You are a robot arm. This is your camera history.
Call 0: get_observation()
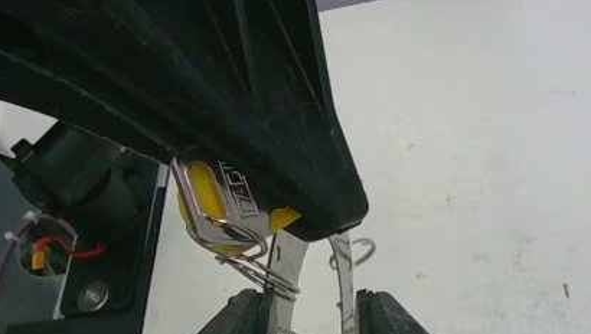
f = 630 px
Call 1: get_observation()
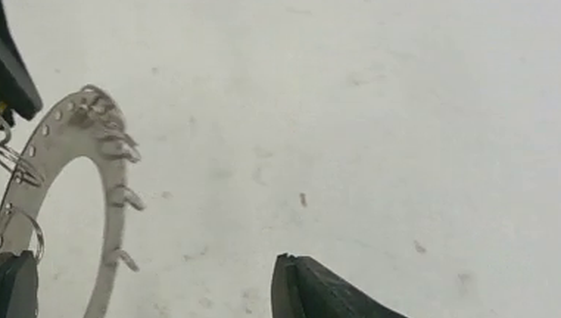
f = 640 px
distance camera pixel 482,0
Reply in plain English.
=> Pixel 482,0 has a depth from the camera of 24.3 inches.
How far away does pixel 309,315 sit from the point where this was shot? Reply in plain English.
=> The image puts pixel 309,315 at a depth of 4.7 inches.
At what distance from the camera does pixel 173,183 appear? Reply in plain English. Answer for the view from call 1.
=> Pixel 173,183 sits 20.6 inches from the camera.
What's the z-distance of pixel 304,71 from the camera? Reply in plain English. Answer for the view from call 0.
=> The camera is separated from pixel 304,71 by 6.2 inches.
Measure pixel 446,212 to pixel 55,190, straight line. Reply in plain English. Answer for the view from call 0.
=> In the real scene, pixel 446,212 and pixel 55,190 are separated by 12.5 inches, point to point.
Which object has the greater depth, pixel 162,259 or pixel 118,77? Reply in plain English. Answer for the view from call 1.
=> As for pixel 162,259 and pixel 118,77, the farther away is pixel 118,77.
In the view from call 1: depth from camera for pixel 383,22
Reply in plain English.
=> The z-distance from the camera to pixel 383,22 is 24.0 inches.
